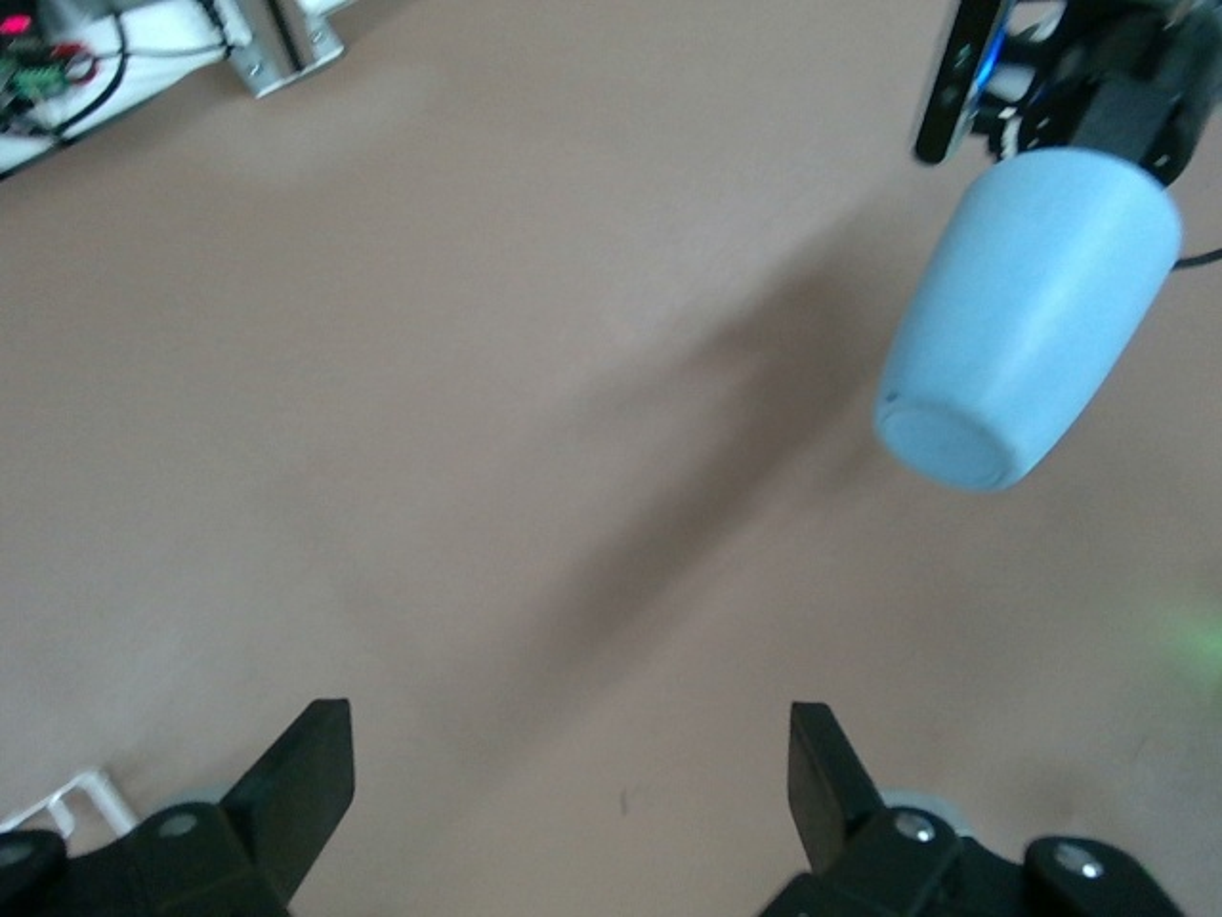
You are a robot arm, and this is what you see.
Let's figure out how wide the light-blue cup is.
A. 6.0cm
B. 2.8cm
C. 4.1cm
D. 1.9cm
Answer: A
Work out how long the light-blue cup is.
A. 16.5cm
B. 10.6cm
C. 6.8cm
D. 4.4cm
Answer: B
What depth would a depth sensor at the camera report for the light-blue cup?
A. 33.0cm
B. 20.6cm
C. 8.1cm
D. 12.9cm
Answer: B
